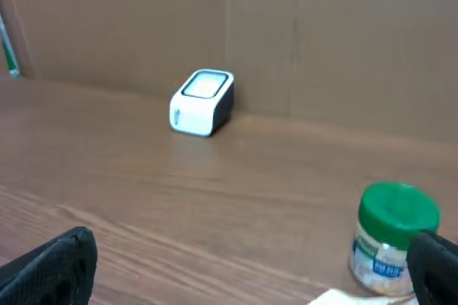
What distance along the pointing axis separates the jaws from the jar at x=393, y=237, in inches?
I'd say 4.7in.
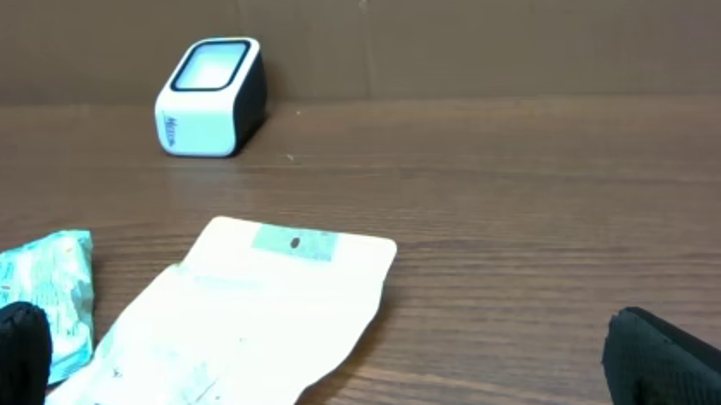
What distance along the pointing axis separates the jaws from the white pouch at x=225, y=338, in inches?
I'd say 6.5in.
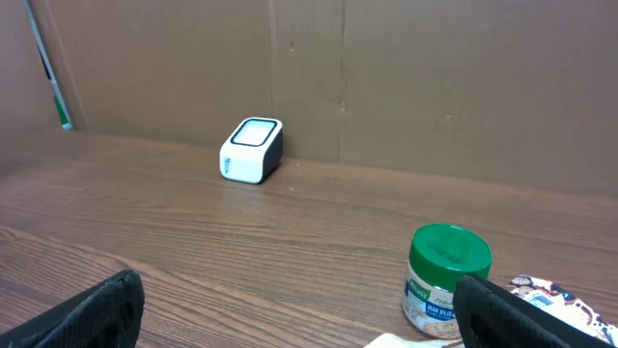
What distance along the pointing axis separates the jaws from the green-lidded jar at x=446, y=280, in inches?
I'd say 4.7in.
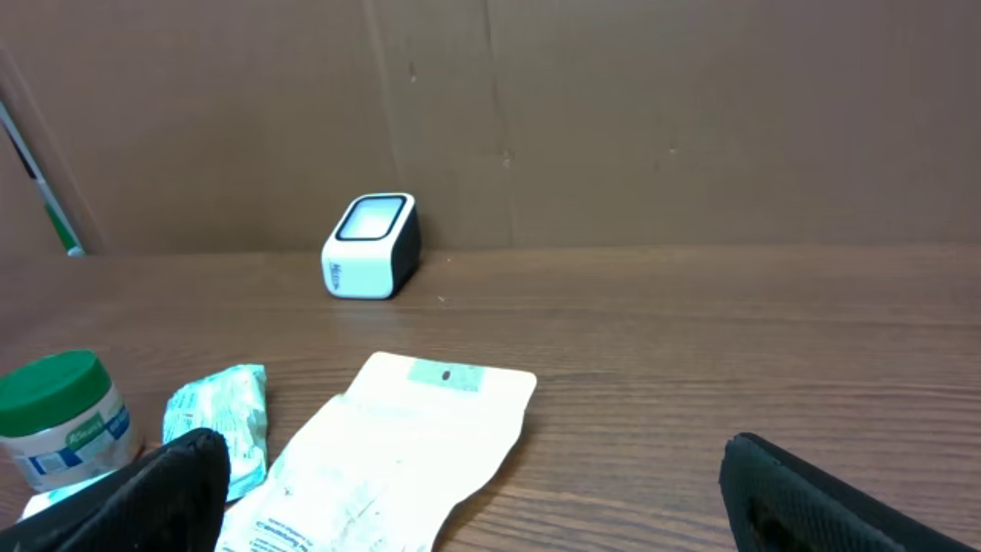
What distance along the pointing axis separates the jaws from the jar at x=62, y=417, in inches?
I'd say 7.2in.
